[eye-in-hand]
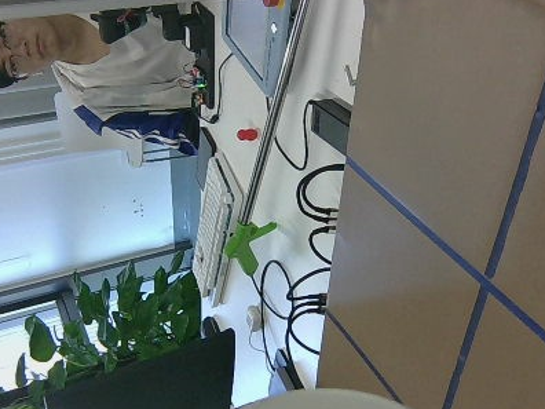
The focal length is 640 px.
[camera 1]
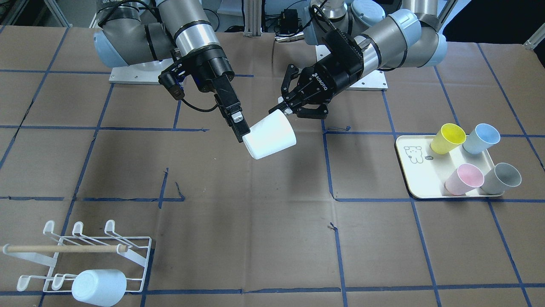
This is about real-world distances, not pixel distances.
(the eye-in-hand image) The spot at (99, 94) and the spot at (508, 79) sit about 46.6 in from each other.
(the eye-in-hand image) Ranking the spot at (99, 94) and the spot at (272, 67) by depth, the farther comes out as the spot at (99, 94).
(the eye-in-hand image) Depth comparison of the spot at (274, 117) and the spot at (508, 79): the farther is the spot at (274, 117).
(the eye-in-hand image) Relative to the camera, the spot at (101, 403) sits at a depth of 39.4 in.
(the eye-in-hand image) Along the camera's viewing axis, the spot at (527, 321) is 21.3 in out.
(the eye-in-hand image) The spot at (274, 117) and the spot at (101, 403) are 20.5 in apart.
